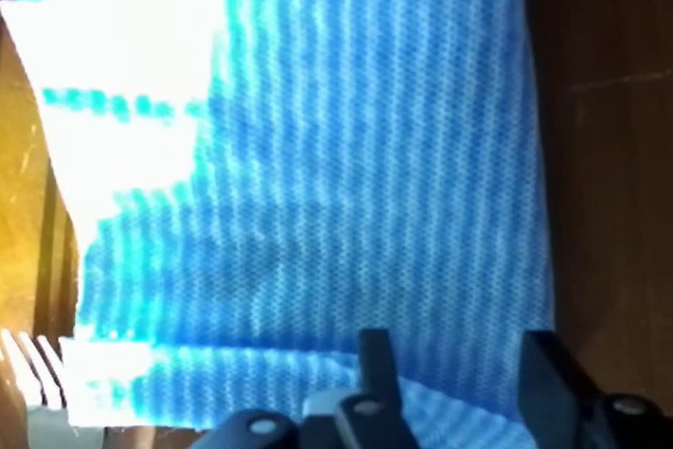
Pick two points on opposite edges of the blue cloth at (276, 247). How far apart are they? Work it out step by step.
Actual size ≈ 13.4 cm
Edge pixels: (79, 261), (546, 228)
Size in pixels = √((546 - 79)² + (261 - 228)²) = 468 px
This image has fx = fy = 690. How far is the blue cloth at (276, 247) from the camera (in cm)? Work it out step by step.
Depth = focal length × actual size / size in pixels = 690 × 13.4 / 468 = 19.8 cm
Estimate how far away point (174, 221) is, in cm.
19.8
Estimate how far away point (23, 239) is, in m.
0.22
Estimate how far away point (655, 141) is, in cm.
19.6
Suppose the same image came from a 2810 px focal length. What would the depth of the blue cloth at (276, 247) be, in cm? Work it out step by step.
Depth = focal length × actual size / size in pixels = 2810 × 13.4 / 468 = 80.5 cm
